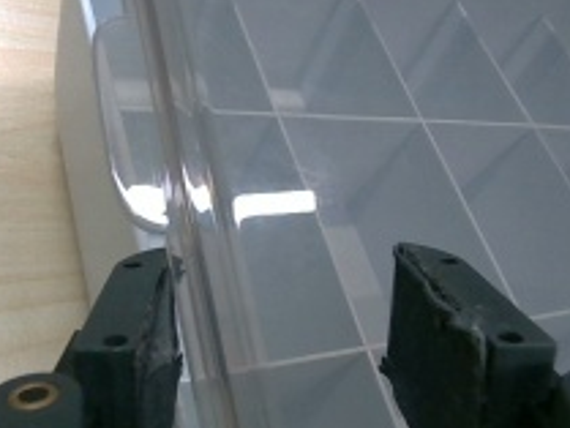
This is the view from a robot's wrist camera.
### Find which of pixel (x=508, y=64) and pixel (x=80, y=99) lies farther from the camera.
Pixel (x=508, y=64).

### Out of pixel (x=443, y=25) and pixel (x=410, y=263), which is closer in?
Pixel (x=410, y=263).

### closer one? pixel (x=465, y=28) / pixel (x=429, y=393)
Pixel (x=429, y=393).

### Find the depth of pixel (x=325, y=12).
Approximately 23 centimetres.

